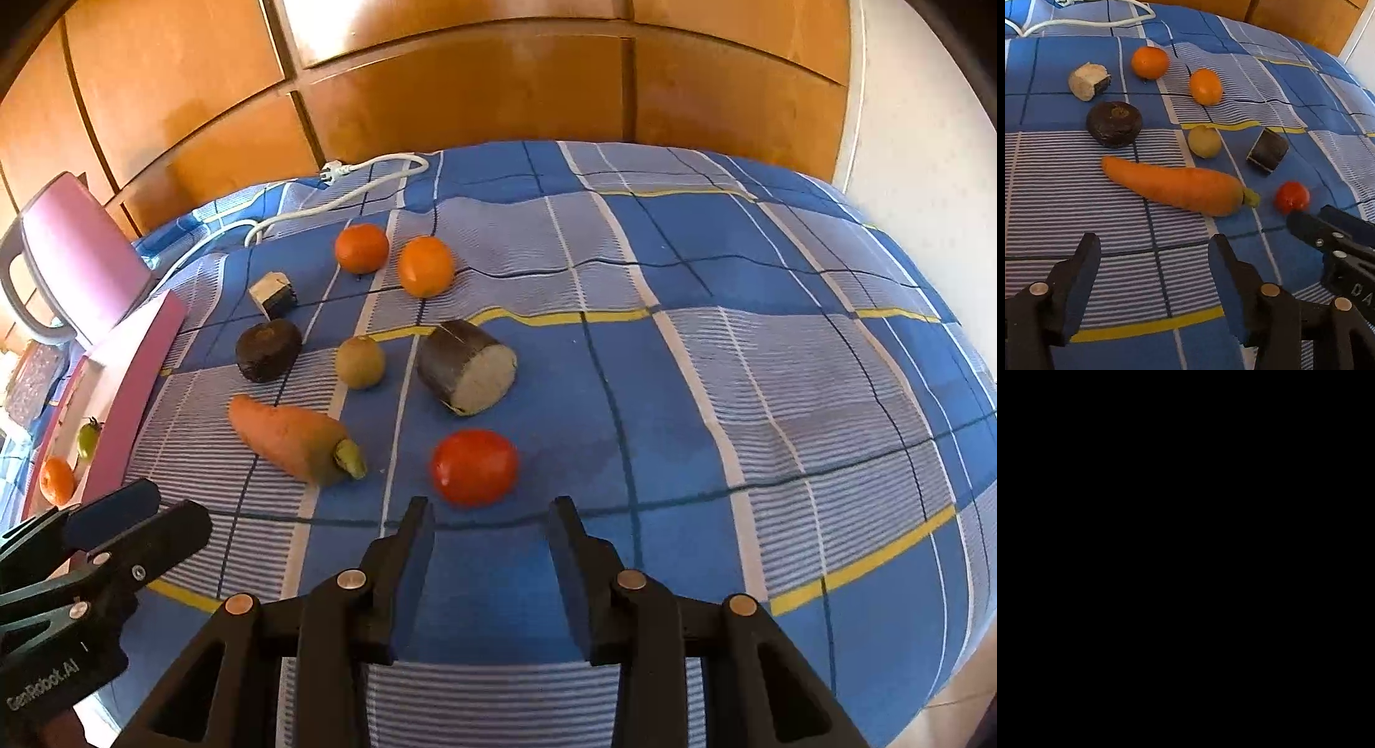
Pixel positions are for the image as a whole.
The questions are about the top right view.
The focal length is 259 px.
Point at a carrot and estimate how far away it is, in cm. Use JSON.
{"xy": [1180, 187], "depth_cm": 16.2}
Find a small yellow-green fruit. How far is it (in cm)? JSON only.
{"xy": [1204, 141], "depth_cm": 20.1}
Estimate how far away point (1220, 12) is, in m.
0.454
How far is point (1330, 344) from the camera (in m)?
0.048
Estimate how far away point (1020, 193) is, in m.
0.159
